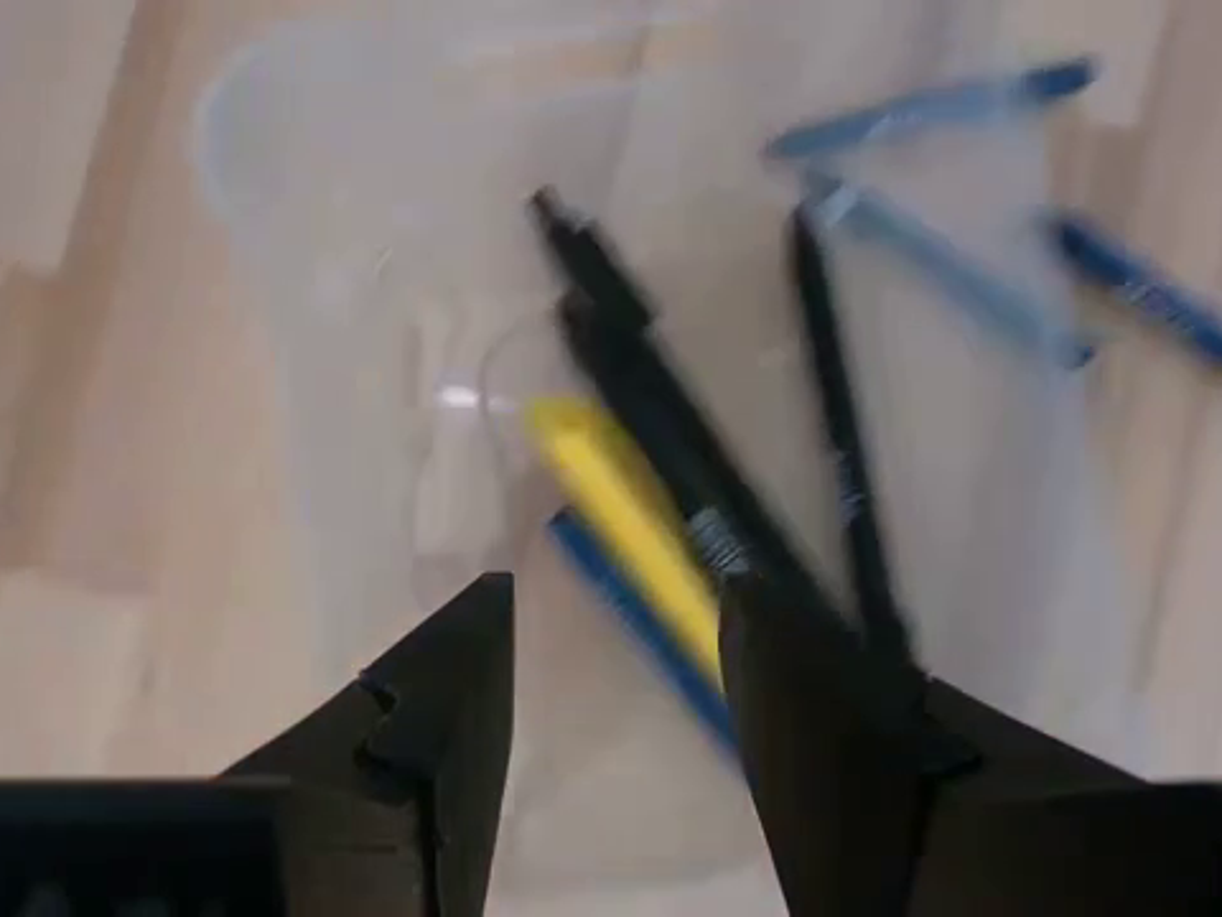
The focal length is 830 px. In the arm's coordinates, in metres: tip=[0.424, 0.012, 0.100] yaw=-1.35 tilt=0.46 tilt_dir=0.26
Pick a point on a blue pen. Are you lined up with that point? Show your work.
Blue pen: at (1101, 258)
Where the gripper would land: (597, 578)
Gap right in the image ≈ 0.132 m
Gap up in the image ≈ 0.083 m
Image right, in the arm's axes = (cos(yaw), sin(yaw)) = (cos(-1.35), sin(-1.35)) = (0.219, -0.976)
Image up, in the arm's axes = (-sin(yaw), cos(yaw)) = (0.976, 0.219)
Move = gap right × image right + gap up × image up = 0.132 × (0.219, -0.976) + 0.083 × (0.976, 0.219) = (0.110, -0.111) m
Target = tip + move = (0.424, 0.012) + (0.110, -0.111) = (0.534, -0.099) m
Length of the move = √(0.110² + (-0.111)²) = 0.156 m
Lined up (within 0.02 m)? 0.156 ≥ 0.02, so no
